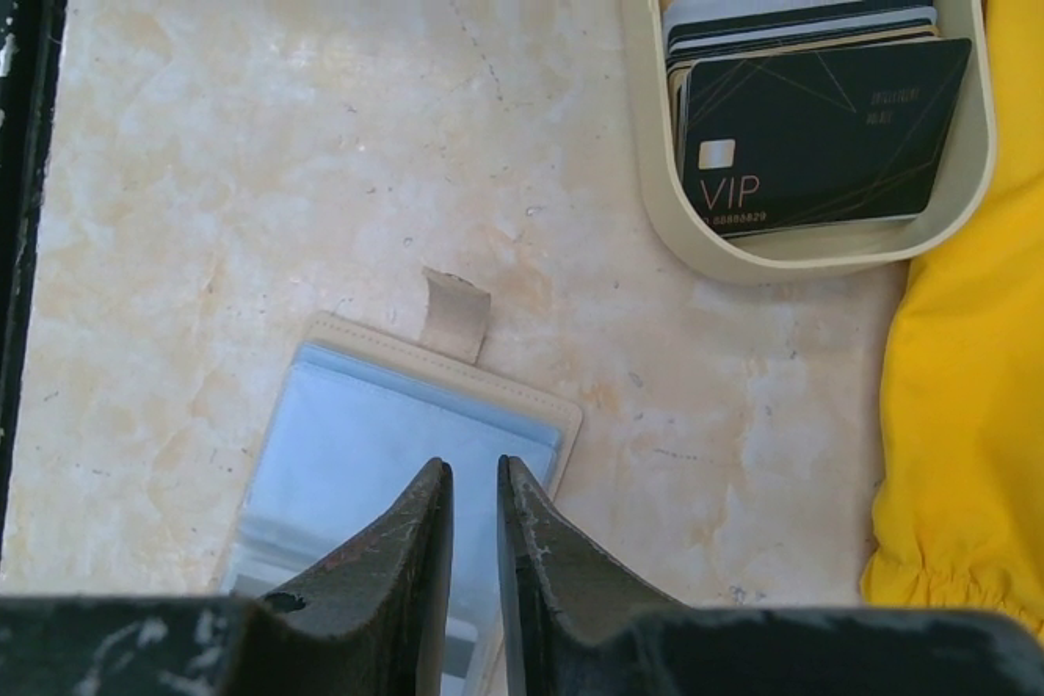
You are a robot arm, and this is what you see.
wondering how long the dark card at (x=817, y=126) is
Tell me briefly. About 8.6 cm, I think.
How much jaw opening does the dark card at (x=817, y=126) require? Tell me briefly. Close to 5.5 cm.
